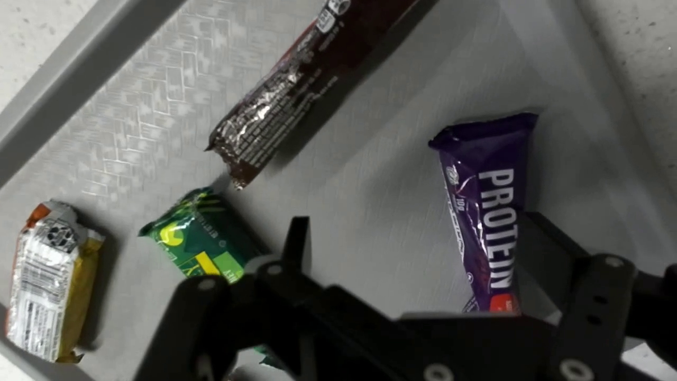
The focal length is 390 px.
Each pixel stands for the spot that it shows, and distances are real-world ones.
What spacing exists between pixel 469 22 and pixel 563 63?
0.144 ft

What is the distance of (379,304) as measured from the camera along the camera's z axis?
242mm

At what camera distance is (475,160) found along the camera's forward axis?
0.179 m

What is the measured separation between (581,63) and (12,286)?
33.2 centimetres

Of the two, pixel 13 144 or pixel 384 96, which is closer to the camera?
pixel 384 96

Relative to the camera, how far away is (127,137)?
217 mm

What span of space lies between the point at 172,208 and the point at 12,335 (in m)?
0.158

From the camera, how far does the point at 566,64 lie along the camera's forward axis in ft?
0.540

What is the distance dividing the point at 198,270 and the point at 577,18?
22.1 centimetres

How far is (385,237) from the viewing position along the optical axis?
0.726 feet

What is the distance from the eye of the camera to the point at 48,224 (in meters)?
0.226

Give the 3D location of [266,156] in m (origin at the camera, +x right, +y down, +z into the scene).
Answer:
(-0.036, -0.014, 0.183)

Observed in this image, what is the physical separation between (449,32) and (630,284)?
125 mm

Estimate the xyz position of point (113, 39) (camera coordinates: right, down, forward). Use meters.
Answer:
(-0.110, -0.070, 0.186)

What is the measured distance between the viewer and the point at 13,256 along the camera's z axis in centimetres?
26.4

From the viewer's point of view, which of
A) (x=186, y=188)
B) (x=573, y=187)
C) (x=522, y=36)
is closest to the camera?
(x=522, y=36)

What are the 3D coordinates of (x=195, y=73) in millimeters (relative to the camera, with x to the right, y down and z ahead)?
(-75, -58, 197)

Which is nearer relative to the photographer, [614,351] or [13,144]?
[614,351]

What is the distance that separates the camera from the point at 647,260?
0.207m

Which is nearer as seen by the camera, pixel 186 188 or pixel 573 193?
pixel 573 193

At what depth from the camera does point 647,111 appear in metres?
0.181

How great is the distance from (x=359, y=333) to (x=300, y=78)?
11.0 cm

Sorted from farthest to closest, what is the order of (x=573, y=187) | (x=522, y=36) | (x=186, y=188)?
(x=186, y=188)
(x=573, y=187)
(x=522, y=36)
